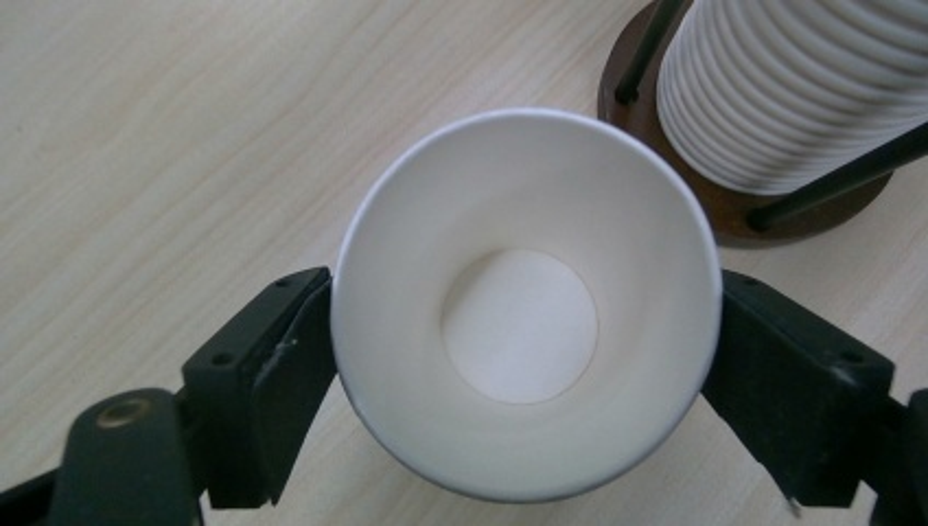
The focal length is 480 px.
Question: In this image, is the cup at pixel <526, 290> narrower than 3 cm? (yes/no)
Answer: No

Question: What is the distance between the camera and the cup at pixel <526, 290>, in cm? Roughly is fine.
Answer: 14 cm

